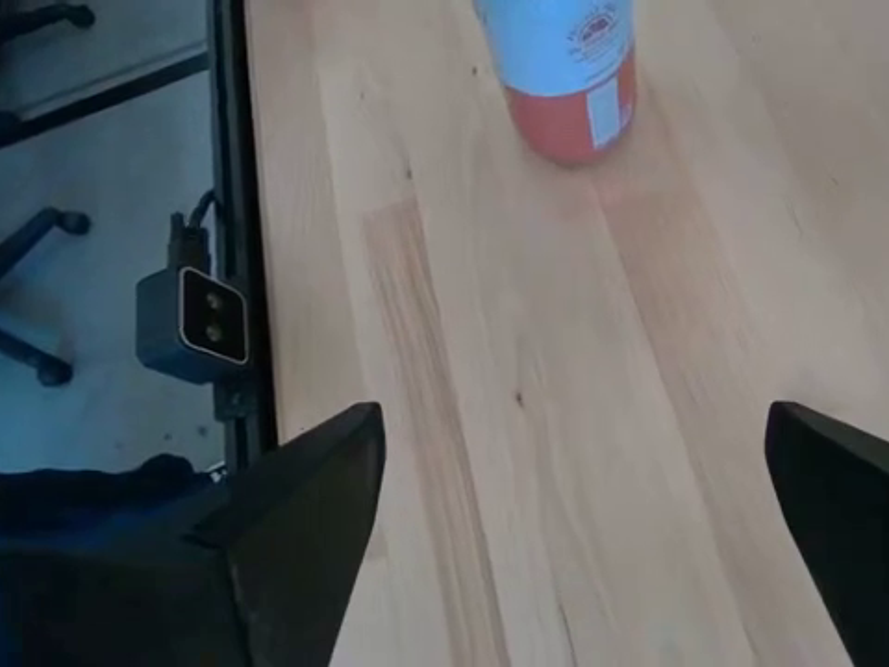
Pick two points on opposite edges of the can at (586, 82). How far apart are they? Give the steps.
Physical size ≈ 6.2 cm
Edge pixels: (502, 82), (636, 82)
Size in the image = 636 − 502 = 134 px
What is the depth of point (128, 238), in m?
1.458
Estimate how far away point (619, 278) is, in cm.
29.2
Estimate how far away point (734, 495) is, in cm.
24.9
